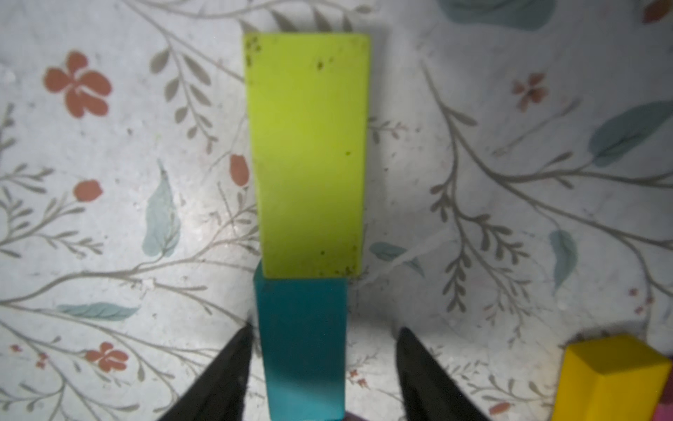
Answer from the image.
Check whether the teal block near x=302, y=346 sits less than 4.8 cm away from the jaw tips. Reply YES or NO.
YES

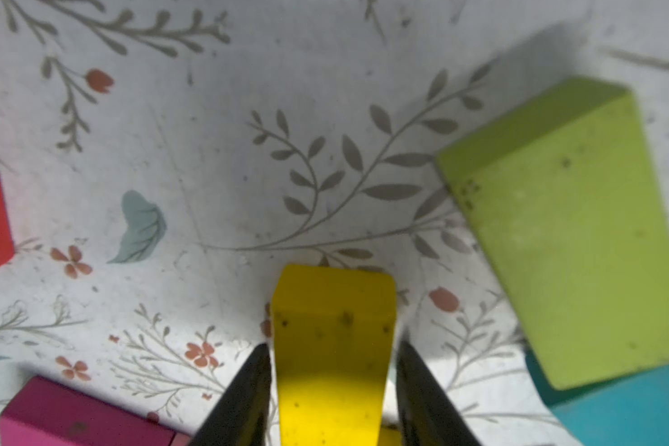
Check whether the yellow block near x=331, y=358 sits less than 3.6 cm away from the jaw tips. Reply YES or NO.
YES

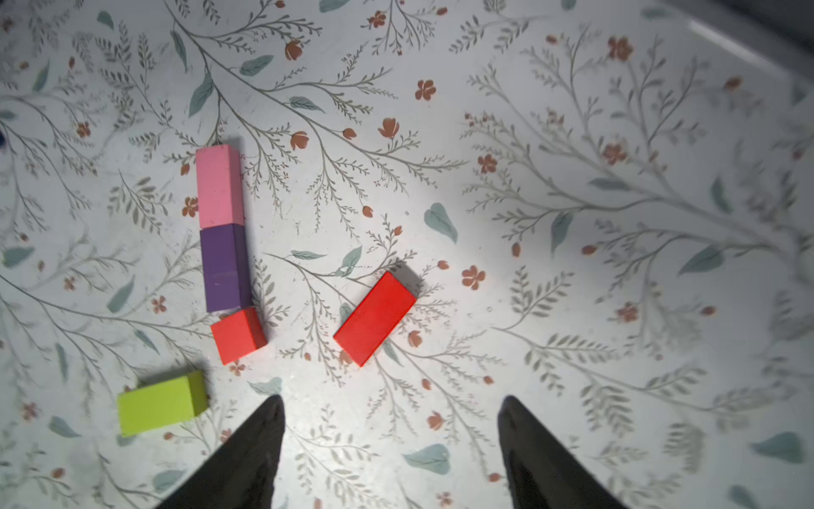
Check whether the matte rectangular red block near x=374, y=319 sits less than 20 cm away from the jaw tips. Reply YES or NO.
YES

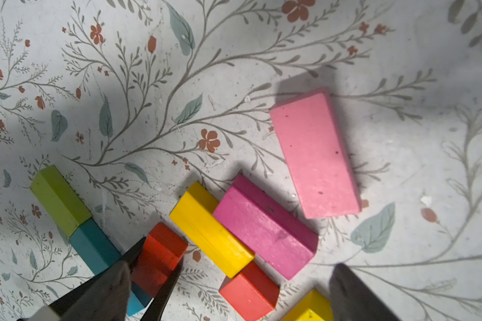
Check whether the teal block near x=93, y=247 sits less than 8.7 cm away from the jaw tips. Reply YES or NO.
NO

